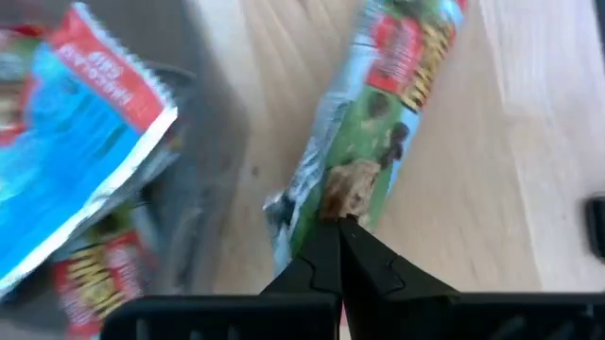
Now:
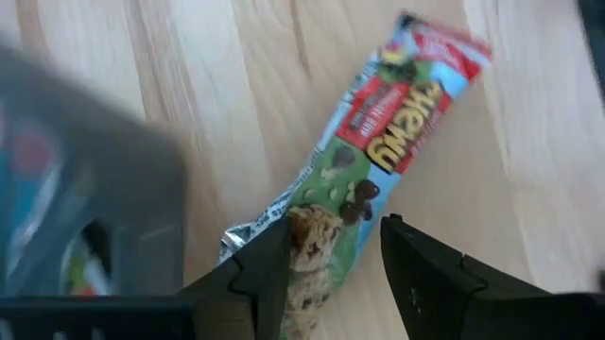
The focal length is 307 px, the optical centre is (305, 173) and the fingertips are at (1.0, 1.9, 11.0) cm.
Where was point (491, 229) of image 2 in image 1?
[488, 161]
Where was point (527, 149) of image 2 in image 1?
[524, 80]
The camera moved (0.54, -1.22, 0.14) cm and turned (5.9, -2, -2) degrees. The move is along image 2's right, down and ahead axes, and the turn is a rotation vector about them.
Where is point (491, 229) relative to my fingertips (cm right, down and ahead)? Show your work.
In image 1: (488, 161)
Lens distortion: small
With the camera's turn undone = (488, 161) rotated by (-5.9, 2, 2) degrees = (503, 199)
Parallax in y = 199 − 229 = -30 px
Pixels from centre = 199 − 173 = 26 px
Depth = (focal length × move down − pixels from centre × move ahead) / parallax = (307 × (-1.22) − 26 × 0.14) / (-30) = (-374.54 − 3.64) / (-30) = -378.18 / (-30) = 12.6 cm
Right of the camera = (x − centre x) × depth / focal length = (491 − 305) × 12.6 / 307 = 7.6 cm
Down from the camera = (y − centre y) × depth / focal length = (229 − 173) × 12.6 / 307 = 2.3 cm
From the fingertips = (right, down, depth) − fingertips = (7.6, 2.3, 12.6) − (1.0, 1.9, 11.0) = (6.6, 0.4, 1.6) cm
Would closing now pinch that exact spot? no
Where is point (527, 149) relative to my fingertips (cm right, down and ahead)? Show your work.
In image 1: (524, 80)
Lens distortion: small
With the camera's turn undone = (524, 80) rotated by (-5.9, 2, 2) degrees = (538, 119)
Parallax in y = 119 − 149 = -30 px
Pixels from centre = 119 − 173 = -54 px
Depth = (focal length × move down − pixels from centre × move ahead) / parallax = (307 × (-1.22) − (-54) × 0.14) / (-30) = (-374.54 − (-7.56)) / (-30) = -366.98 / (-30) = 12.2 cm
Right of the camera ≈ 9.0 cm
Down from the camera ≈ -0.9 cm
From the fingertips = (right, down, depth) − fingertips = (9.0, -0.9, 12.2) − (1.0, 1.9, 11.0) = (8.0, -2.8, 1.2) cm
Would closing now pinch that exact spot? no
